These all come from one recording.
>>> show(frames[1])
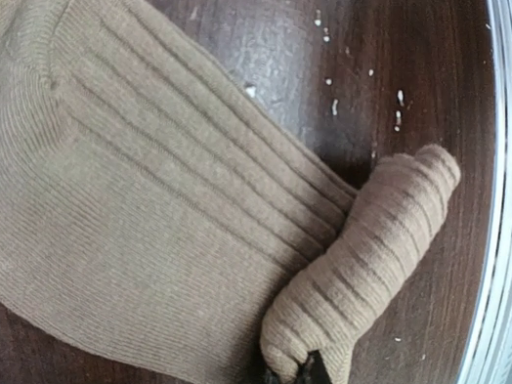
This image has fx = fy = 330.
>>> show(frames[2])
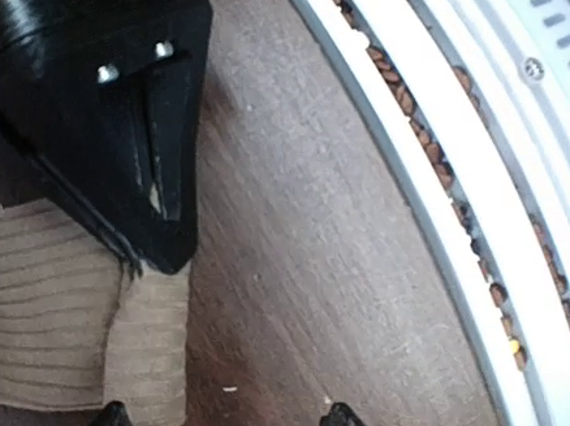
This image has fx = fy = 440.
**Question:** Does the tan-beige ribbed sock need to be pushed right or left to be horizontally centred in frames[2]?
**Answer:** right

